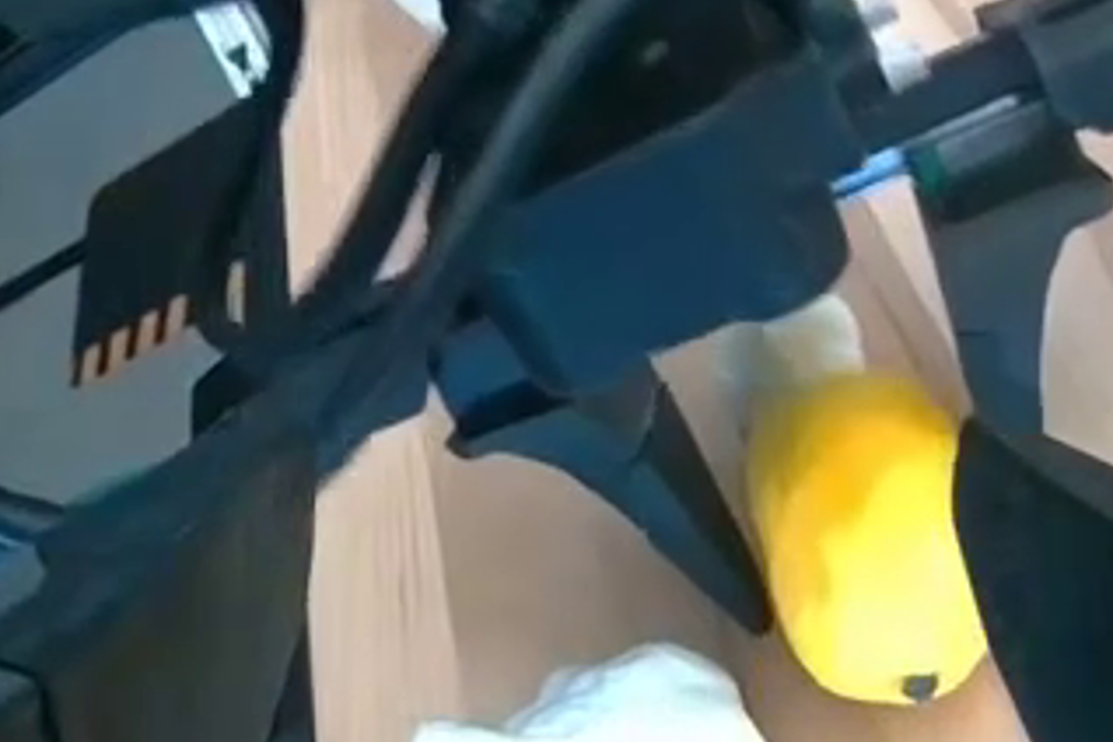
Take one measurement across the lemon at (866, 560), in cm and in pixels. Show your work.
Physical size ≈ 6.1 cm
Edges: (841, 374), (885, 700)
Apparent size = √((885 − 841)² + (700 − 374)²) = 329 px
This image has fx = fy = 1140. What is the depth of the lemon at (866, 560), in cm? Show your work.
Distance from the camera = focal length × physical size ÷ apparent size = 1140 × 6.1 ÷ 329 = 21.1 cm
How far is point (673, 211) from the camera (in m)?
0.140
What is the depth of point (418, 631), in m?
0.293
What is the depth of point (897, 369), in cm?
26.7
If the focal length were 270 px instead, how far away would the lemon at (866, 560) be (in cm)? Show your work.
Distance from the camera = focal length × physical size ÷ apparent size = 270 × 6.1 ÷ 329 = 5.0 cm
